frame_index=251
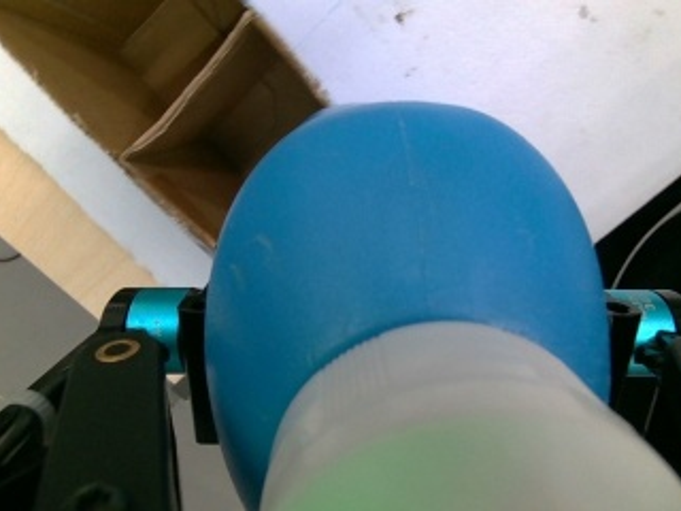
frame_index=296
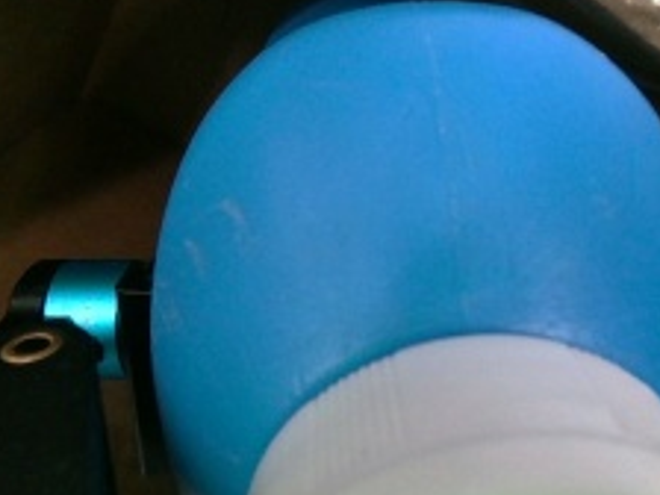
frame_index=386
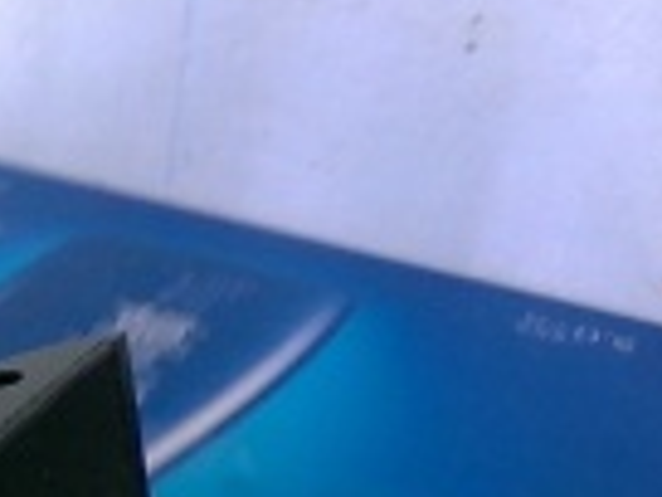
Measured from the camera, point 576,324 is 28.1 cm away.
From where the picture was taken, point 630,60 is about 28.4 cm away.
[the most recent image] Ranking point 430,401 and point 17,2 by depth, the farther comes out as point 17,2.
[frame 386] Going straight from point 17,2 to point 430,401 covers 17.5 cm.
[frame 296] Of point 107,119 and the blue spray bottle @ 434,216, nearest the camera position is the blue spray bottle @ 434,216.
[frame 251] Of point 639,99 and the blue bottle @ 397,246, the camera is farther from point 639,99.
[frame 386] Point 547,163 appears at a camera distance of 29.5 cm.
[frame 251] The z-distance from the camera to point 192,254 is 41.2 cm.
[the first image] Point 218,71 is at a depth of 23.0 cm.
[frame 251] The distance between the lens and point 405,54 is 36.5 cm.
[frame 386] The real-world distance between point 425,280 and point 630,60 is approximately 8.2 cm.
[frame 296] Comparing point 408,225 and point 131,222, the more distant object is point 131,222.
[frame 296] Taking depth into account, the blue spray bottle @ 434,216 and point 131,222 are 12.3 cm apart.
